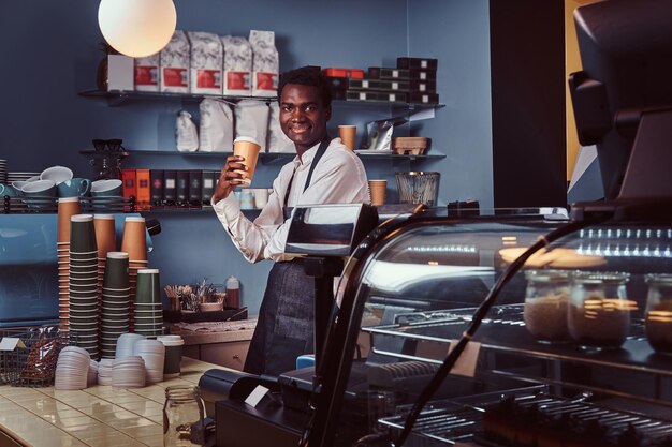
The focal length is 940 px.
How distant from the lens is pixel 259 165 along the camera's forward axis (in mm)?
6219

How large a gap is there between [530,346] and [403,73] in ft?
16.7

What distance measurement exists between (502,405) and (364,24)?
17.8 feet

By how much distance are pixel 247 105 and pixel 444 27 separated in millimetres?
1567

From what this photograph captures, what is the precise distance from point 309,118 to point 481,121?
2672mm

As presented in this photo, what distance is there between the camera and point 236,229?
12.4 ft

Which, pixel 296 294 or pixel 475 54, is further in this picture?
pixel 475 54

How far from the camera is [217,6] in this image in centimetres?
616

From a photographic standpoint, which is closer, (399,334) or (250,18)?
(399,334)

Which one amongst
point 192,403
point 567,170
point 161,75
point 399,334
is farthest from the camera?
point 567,170

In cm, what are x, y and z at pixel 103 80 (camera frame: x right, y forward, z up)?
(-137, 552, 84)

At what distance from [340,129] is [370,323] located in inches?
185

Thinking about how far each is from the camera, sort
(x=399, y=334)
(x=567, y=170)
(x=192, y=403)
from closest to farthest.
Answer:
(x=399, y=334) → (x=192, y=403) → (x=567, y=170)

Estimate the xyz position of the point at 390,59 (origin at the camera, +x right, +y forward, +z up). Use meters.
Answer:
(0.39, 6.72, 1.18)

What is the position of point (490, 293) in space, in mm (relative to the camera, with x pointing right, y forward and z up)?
(240, 1462, -109)

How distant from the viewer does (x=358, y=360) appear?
162 cm

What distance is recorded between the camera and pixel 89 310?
331 cm

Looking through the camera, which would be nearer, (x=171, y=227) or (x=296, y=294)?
(x=296, y=294)

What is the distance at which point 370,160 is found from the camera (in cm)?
661

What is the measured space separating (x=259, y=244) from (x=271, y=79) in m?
2.29

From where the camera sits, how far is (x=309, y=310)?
358 cm

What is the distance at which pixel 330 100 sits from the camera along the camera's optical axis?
3793mm

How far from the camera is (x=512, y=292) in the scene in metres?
1.48
